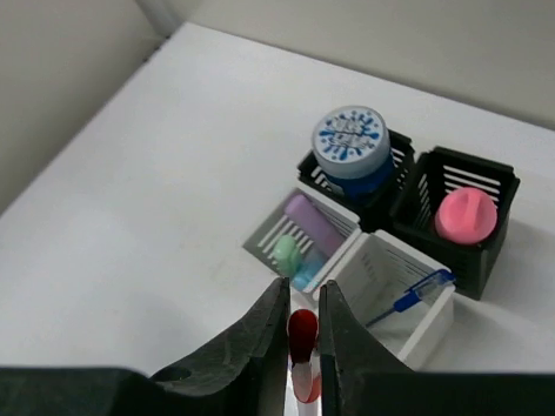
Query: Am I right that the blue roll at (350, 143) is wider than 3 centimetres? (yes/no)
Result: Yes
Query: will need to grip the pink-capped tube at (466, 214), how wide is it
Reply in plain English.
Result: About 4.4 centimetres.
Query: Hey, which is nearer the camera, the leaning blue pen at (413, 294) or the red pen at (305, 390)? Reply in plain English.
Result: I'd say the red pen.
